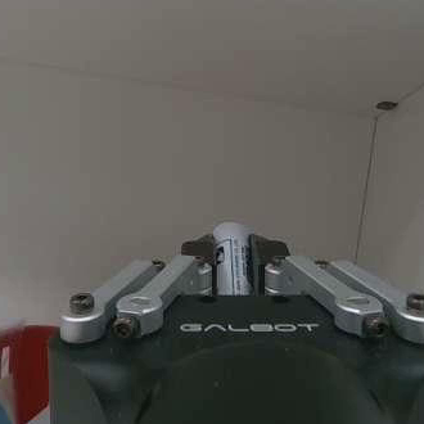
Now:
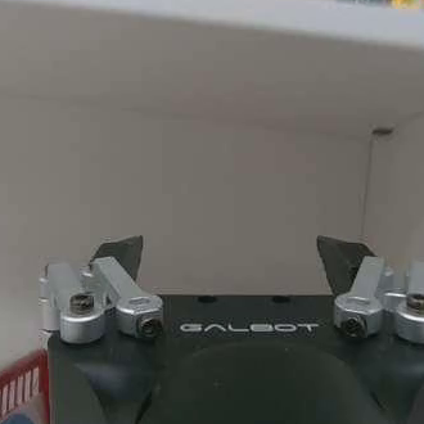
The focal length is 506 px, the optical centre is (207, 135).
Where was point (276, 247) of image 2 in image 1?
[269, 229]
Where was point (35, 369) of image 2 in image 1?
[5, 348]
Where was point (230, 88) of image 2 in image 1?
[215, 48]
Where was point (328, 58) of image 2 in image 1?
[317, 5]
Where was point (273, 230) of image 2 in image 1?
[265, 211]
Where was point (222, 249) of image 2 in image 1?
[210, 230]
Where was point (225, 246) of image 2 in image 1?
[213, 226]
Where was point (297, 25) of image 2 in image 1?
out of view
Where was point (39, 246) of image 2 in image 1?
[17, 219]
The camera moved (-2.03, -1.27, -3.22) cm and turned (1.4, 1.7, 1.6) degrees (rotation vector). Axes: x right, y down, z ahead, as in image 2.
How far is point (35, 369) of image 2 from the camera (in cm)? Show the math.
Match in image 1: (5, 348)
Lens distortion: small
Corrected for the turn = (5, 348) rotated by (-1.4, -1.7, -1.6) degrees = (-9, 371)
Parallax in x = -9 − 35 = -44 px
Pixels from centre = -9 − 207 = -216 px
Depth = (focal length × move right − pixels from centre × move ahead) / parallax = (506 × (-2.03) − (-216) × (-3.22)) / (-44) = (-1027.18 − 695.52) / (-44) = -1722.7 / (-44) = 39.2 cm
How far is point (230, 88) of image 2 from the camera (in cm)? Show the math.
Match in image 1: (215, 48)
Lens distortion: small
Corrected for the turn = (215, 48) rotated by (-1.4, -1.7, -1.6) degrees = (198, 61)
Parallax in x = 198 − 230 = -32 px
Pixels from centre = 198 − 207 = -9 px
Depth = (focal length × move right − pixels from centre × move ahead) / parallax = (506 × (-2.03) − (-9) × (-3.22)) / (-32) = (-1027.18 − 28.98) / (-32) = -1056.16 / (-32) = 33.0 cm
